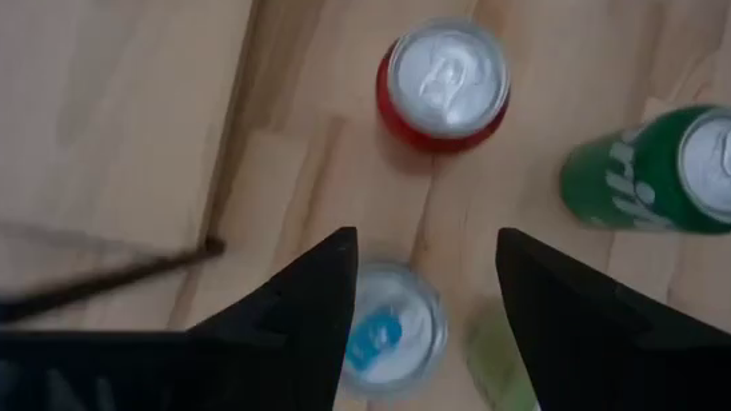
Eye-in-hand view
To center on the green canned beverage at (698, 172), the arm must translate right.
Centering the tool tip on the red can at (443, 76) calls for a sideways translation of 13 millimetres right.
For the fingers to point right at the red can at (443, 76), the wrist-cam view says move up.
The forward distance from the fingertips along the tool axis to the green canned beverage at (698, 172) is 82 millimetres.
The remaining forward travel before the fingers are even with the red can at (443, 76) is 97 millimetres.
